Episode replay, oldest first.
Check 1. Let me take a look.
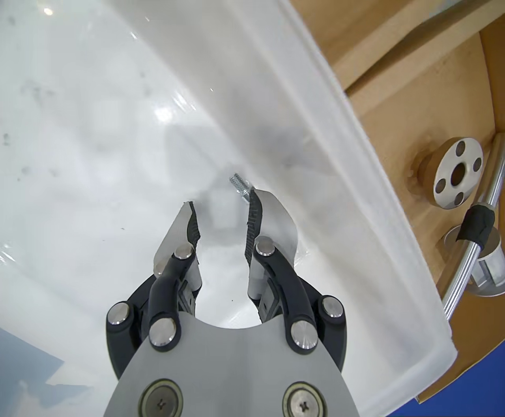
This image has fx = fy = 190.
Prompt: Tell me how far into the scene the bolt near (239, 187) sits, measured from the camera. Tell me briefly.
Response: Around 14.4cm.

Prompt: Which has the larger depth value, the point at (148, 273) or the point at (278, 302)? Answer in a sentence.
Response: The point at (148, 273) is further.

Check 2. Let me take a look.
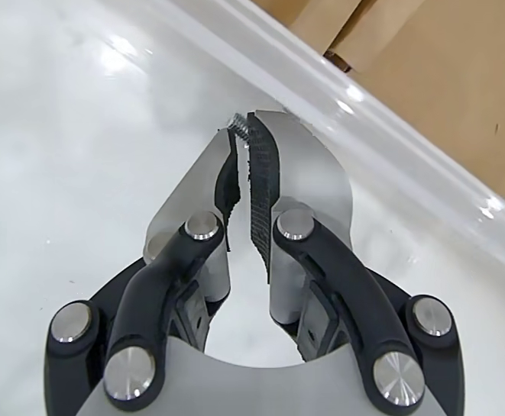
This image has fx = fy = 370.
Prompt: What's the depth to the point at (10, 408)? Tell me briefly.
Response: Around 18.5cm.

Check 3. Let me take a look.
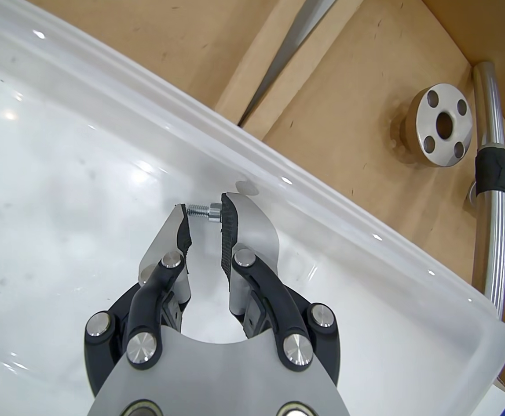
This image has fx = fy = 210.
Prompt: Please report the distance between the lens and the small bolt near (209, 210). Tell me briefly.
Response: 13.4cm, roughly.

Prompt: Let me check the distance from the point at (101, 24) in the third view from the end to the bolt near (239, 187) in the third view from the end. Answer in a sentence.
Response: That's roughly 12.8cm.

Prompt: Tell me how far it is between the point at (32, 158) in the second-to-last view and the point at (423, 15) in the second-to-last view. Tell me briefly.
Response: approx 16.5cm

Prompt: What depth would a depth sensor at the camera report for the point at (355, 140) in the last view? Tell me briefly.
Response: Looks like 16.3cm.

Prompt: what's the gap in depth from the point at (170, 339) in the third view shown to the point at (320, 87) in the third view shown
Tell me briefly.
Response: 8.9cm.

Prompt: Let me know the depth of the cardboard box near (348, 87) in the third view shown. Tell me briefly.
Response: Somewhere near 15.6cm.

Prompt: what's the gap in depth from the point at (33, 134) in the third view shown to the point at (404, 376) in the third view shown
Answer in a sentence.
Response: It's 10.9cm deeper.

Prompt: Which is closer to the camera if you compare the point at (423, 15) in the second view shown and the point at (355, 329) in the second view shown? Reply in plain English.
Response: The point at (355, 329) in the second view shown, it seems.

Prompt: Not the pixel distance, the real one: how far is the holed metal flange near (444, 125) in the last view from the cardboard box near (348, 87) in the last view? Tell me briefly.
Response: Around 7.5cm, point to point.

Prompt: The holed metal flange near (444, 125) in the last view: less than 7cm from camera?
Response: No.

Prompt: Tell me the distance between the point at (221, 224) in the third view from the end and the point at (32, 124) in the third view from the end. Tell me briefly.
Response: Straight line: 13.5cm.

